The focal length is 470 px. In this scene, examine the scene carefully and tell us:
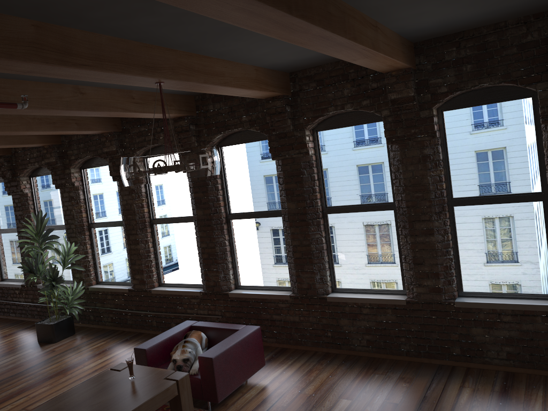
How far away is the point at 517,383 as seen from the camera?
14.7 feet

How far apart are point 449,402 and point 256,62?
3.71 metres

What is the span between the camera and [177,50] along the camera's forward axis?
3.96 m

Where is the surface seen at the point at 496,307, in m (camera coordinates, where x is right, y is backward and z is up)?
(2.22, -4.73, -1.23)

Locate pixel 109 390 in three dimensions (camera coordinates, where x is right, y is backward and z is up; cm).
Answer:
(-145, -417, -182)

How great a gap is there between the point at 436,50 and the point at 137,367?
4298mm

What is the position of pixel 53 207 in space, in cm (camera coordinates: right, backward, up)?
(-399, -857, -44)

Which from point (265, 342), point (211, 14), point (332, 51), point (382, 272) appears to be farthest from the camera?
point (265, 342)

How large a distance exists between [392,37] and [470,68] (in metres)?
0.97

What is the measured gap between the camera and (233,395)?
4948 millimetres

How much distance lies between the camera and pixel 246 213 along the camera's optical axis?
20.9 ft

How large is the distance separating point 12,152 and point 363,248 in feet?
22.1

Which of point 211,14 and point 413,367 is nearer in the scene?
point 211,14

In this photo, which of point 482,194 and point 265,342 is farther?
point 265,342

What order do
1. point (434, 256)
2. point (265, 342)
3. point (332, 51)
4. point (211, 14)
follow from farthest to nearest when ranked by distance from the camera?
point (265, 342), point (434, 256), point (332, 51), point (211, 14)

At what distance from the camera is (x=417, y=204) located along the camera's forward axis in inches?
198

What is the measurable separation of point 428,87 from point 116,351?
5.39m

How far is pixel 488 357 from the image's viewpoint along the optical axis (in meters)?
4.82

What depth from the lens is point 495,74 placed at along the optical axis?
14.8 feet

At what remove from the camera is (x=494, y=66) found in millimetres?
4501

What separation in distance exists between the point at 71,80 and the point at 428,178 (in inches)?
146

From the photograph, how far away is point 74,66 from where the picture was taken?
309cm

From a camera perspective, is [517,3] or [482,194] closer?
[517,3]
